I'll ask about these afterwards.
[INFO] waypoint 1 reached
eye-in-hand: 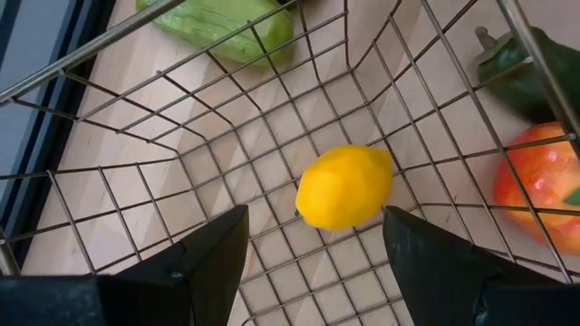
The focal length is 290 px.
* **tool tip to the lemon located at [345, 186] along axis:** 0.07 m
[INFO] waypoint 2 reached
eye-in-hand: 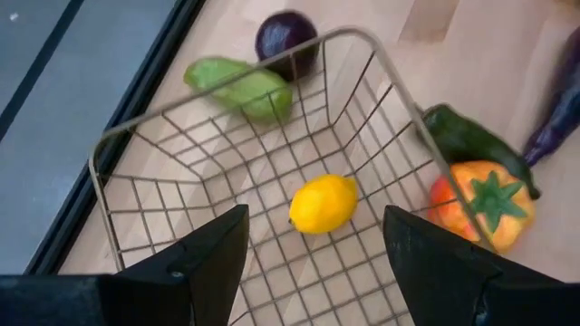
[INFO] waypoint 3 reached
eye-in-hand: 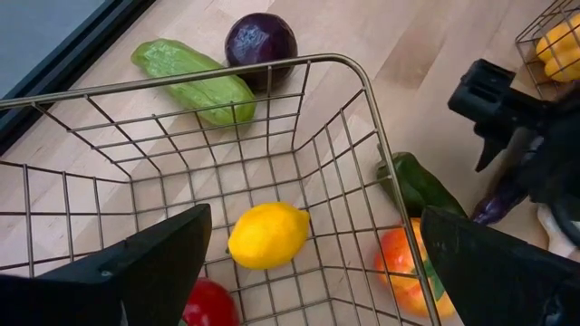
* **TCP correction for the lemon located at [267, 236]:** Left 0.03 m, down 0.08 m
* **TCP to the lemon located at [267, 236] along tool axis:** 0.10 m
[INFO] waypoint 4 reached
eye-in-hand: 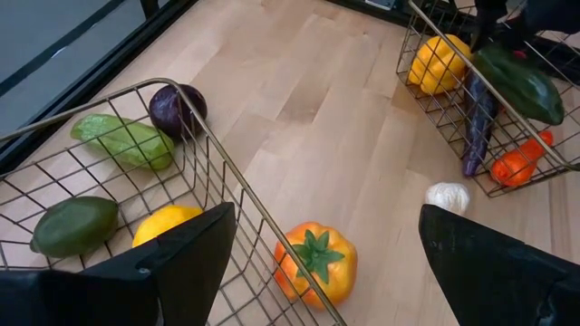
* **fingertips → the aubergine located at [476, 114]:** 0.39 m
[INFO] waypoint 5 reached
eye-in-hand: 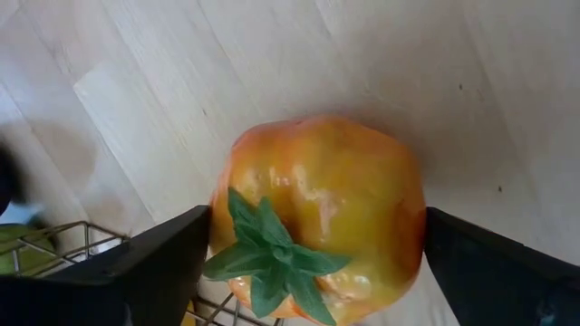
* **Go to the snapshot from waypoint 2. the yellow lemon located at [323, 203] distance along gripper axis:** 0.14 m
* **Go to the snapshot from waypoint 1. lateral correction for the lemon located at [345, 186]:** Right 0.02 m
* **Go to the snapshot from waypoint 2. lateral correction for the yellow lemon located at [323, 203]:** Right
